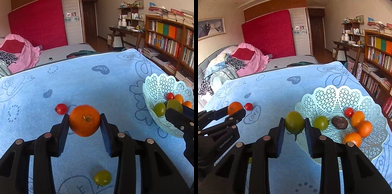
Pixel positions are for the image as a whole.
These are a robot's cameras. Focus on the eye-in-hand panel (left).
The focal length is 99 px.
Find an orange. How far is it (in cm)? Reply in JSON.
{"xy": [84, 120], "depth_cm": 10.2}
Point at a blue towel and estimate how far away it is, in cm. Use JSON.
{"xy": [69, 81], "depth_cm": 33.6}
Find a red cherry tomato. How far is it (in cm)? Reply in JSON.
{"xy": [61, 108], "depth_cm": 22.8}
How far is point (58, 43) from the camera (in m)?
2.69
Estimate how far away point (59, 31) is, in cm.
249.8
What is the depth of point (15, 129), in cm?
19.9
